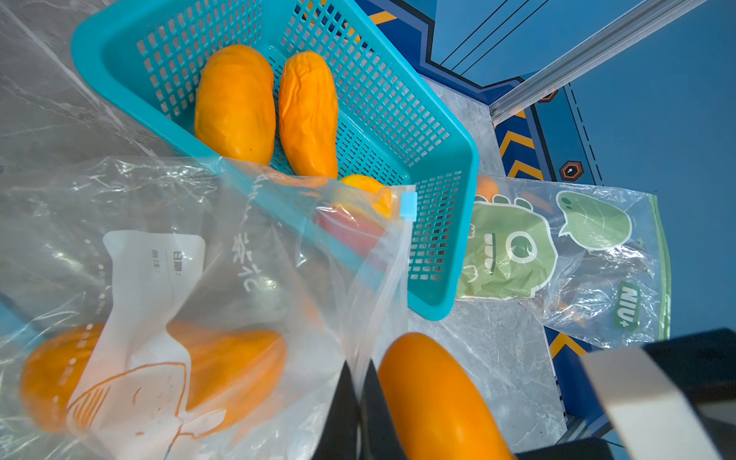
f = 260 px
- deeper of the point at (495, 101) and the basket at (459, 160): The point at (495, 101).
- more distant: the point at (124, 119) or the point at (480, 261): The point at (480, 261).
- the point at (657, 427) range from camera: 3.0 inches.
